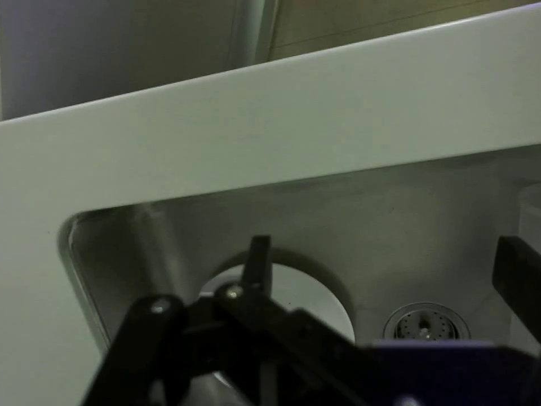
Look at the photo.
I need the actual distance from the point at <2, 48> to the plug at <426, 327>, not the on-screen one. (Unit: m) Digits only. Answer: 0.65
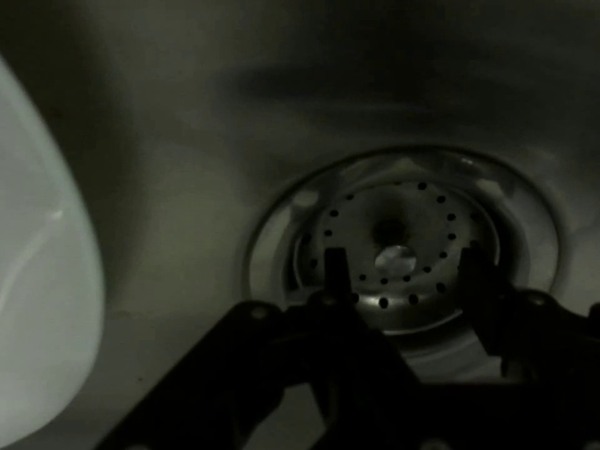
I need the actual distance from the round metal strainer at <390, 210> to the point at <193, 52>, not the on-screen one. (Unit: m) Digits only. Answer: 0.08
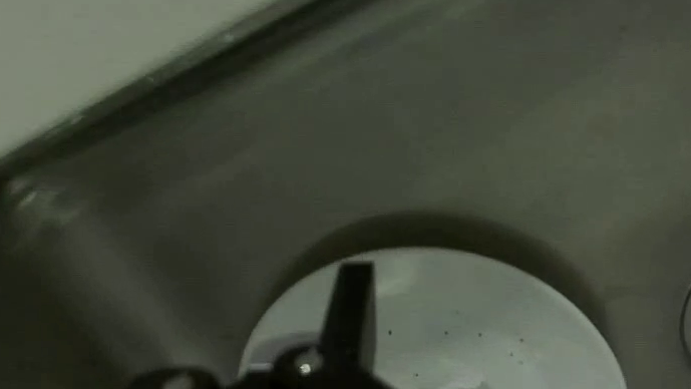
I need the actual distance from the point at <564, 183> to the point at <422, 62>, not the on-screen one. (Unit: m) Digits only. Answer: 0.10
